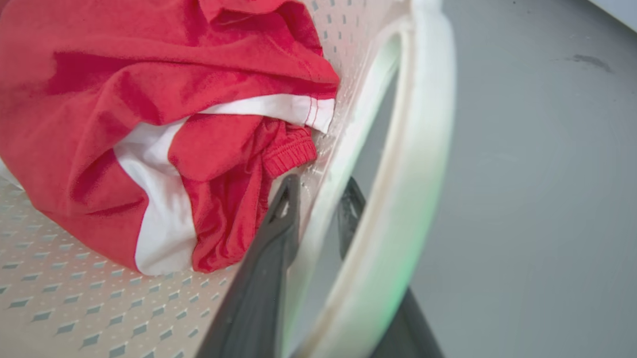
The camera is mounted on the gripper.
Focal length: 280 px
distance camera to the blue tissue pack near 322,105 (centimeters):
blue tissue pack not found
